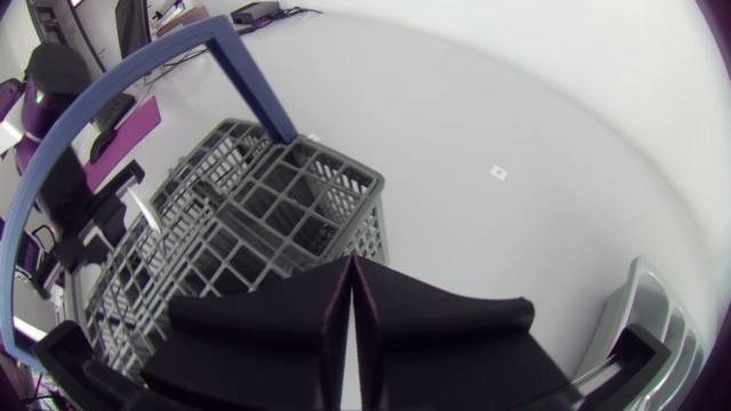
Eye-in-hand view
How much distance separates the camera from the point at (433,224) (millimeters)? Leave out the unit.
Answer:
242
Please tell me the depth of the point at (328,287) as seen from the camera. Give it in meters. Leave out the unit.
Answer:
0.069
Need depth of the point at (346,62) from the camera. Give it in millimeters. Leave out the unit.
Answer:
443
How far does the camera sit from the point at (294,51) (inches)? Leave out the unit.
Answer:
20.1
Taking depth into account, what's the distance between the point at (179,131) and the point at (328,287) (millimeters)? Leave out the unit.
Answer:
497
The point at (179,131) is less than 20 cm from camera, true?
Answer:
no
